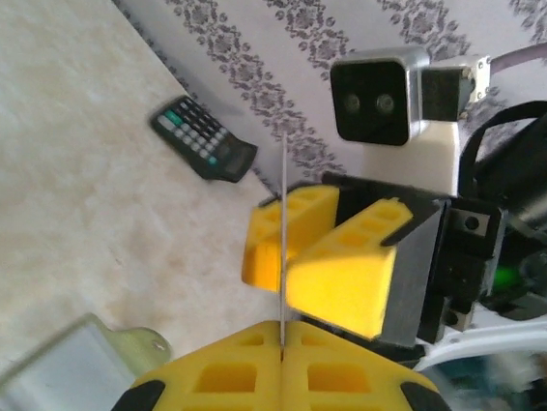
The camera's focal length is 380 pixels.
In this photo, of the spot at pixel [180, 244] and the spot at pixel [292, 141], the one closer to the camera is the spot at pixel [180, 244].
The estimated depth of the spot at pixel [330, 17] from the camera is five hundred eighty millimetres.
Of the two, the spot at pixel [244, 357] and the spot at pixel [33, 329], the one nearest the camera is the spot at pixel [244, 357].
The real-world distance between the spot at pixel [33, 329] and the spot at pixel [180, 244] is approximately one hundred seventy-seven millimetres.
The distance from the spot at pixel [160, 262] to the spot at pixel [244, 357] is three hundred forty-eight millimetres.
The actual distance between the spot at pixel [100, 213] and the spot at pixel [292, 141] is close to three hundred ninety-two millimetres.
Measured from the camera, the spot at pixel [160, 262] is three hundred ninety-nine millimetres away.
